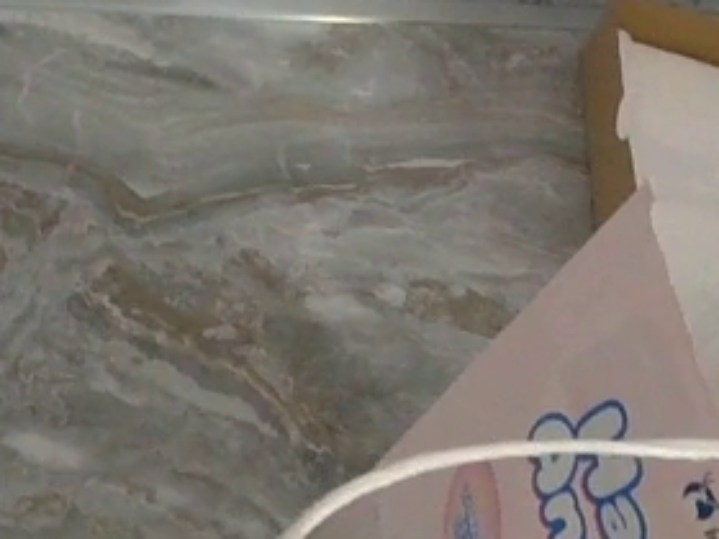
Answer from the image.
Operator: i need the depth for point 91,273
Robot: approx. 500 mm
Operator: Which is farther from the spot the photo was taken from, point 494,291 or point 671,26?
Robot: point 671,26
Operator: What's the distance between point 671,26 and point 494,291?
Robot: approx. 237 mm
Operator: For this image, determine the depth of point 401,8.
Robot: approx. 670 mm
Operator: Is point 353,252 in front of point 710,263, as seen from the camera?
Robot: no
